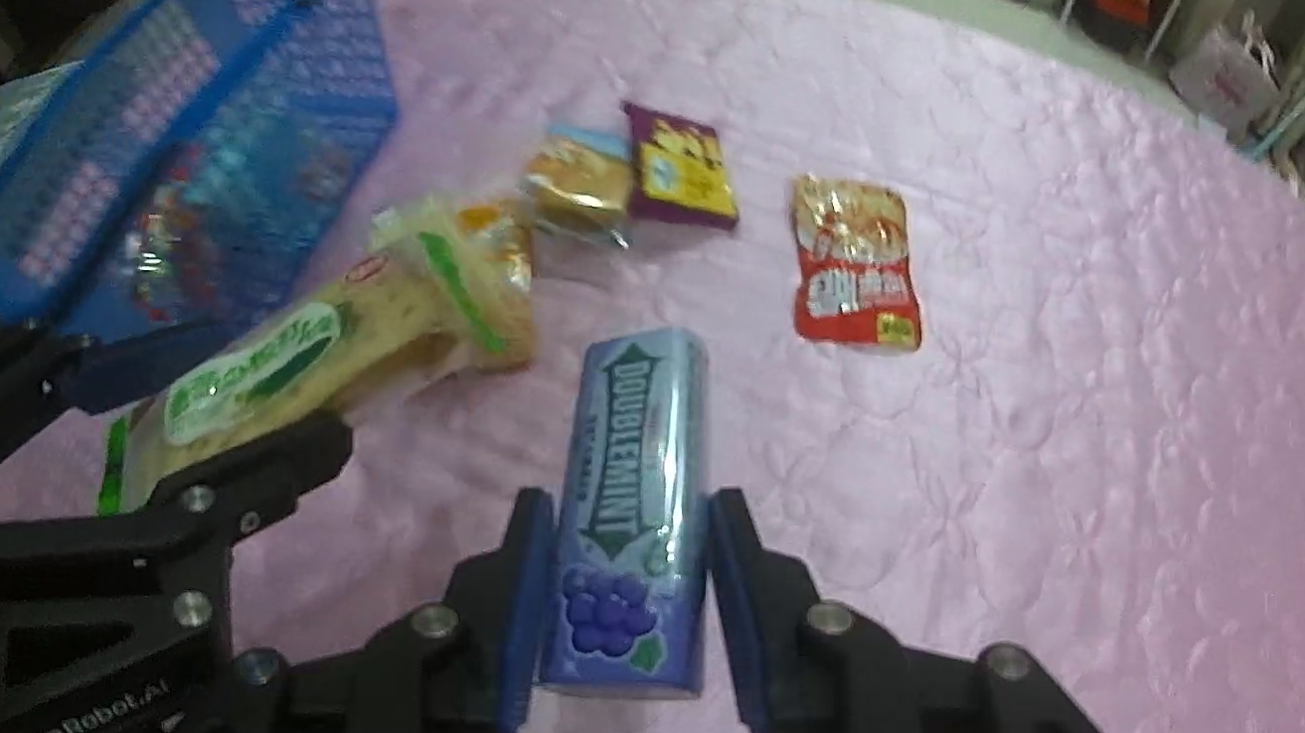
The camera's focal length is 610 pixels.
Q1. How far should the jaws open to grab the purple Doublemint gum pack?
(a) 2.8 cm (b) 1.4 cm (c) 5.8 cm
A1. a

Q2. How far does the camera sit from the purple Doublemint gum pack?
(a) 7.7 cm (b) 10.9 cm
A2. b

